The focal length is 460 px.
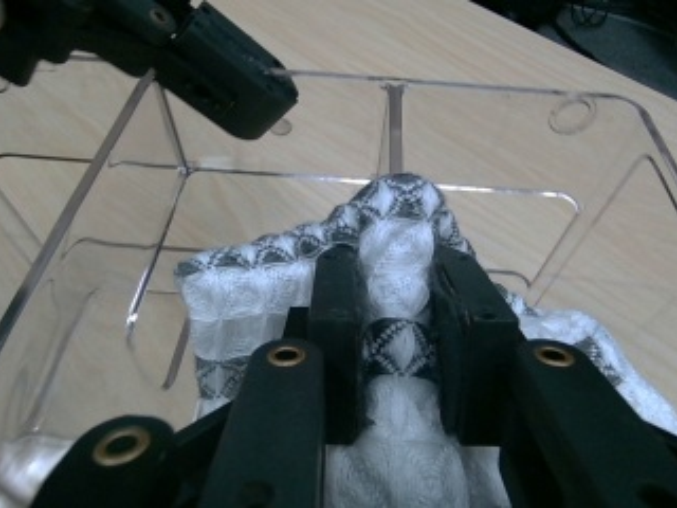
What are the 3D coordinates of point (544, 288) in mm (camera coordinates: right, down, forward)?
(122, 21, 268)

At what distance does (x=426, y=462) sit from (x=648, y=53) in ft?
6.292

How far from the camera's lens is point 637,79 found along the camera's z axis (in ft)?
4.721

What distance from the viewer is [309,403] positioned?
5.8 cm

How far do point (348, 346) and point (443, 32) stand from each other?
1.435 feet

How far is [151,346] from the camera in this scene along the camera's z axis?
24.3 centimetres

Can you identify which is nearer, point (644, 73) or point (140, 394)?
point (140, 394)

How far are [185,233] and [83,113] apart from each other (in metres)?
0.148

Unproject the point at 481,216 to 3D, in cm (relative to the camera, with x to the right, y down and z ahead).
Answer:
(9.5, -2.4, 30.2)

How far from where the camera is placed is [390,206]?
0.092 m

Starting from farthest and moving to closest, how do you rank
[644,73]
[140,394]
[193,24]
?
[644,73] > [140,394] > [193,24]

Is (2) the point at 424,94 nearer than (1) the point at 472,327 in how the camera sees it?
No

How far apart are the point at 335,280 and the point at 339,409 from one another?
0.073 ft

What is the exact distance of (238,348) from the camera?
3.74 inches

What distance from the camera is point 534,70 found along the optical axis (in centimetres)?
40.4

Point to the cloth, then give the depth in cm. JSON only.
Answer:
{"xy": [394, 212], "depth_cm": 9.2}

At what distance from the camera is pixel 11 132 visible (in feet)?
1.099

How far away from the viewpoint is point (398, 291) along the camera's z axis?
0.086m
